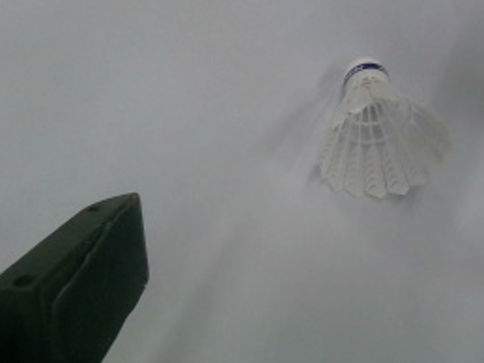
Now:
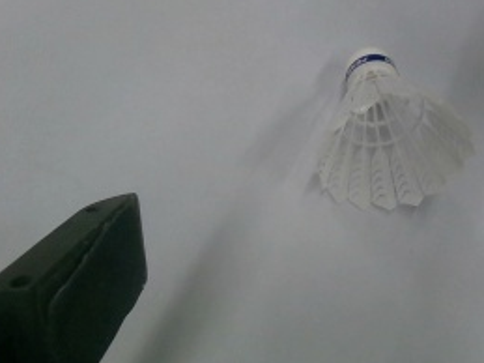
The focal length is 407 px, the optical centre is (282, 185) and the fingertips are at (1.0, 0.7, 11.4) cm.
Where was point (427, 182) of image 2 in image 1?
[412, 174]
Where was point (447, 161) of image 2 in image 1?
[430, 157]
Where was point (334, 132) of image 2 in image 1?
[333, 130]
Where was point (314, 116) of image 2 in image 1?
[316, 115]
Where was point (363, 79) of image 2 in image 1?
[359, 84]
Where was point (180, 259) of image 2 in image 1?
[188, 248]
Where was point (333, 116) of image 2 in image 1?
[333, 116]
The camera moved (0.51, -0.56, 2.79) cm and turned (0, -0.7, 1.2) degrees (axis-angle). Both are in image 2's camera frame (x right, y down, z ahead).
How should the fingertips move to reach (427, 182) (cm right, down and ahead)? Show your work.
Same point in image 1: (412, 174)
Lens distortion: small, but the shift is too small to rely on once the turn is undone
Estimated depth: about 18.7 cm
Right of the camera = (x - centre x) * depth / focal length = (427 - 282) * 18.7 / 407 = 6.7 cm
Down from the camera = (y - centre y) * depth / focal length = (182 - 185) * 18.7 / 407 = -0.1 cm
Offset = (right, down, depth) - fingertips = (6.7, -0.1, 18.7) - (1.0, 0.7, 11.4) = (5.7, -0.8, 7.3) cm
Is that point where the fingertips would close? no
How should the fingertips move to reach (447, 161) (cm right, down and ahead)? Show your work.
Same point in image 1: (430, 157)
Lens distortion: small
With the camera's turn undone = (430, 157) rotated by (0, 0.7, -1.2) degrees = (435, 154)
Disparity in x = 435 - 447 = -12 px
Pixels from centre = 435 - 282 = 153 px
Depth = (focal length * move right - pixels from centre * move ahead) / disparity = (407 * 0.51 - 153 * 2.79) / (-12) = (207.57 - 426.87) / (-12) = -219.3 / (-12) = 18.3 cm
Right of the camera = (x - centre x) * depth / focal length = (447 - 282) * 18.3 / 407 = 7.4 cm
Down from the camera = (y - centre y) * depth / focal length = (161 - 185) * 18.3 / 407 = -1.1 cm
Offset = (right, down, depth) - fingertips = (7.4, -1.1, 18.3) - (1.0, 0.7, 11.4) = (6.4, -1.8, 6.9) cm
Is that point where the fingertips would close? no
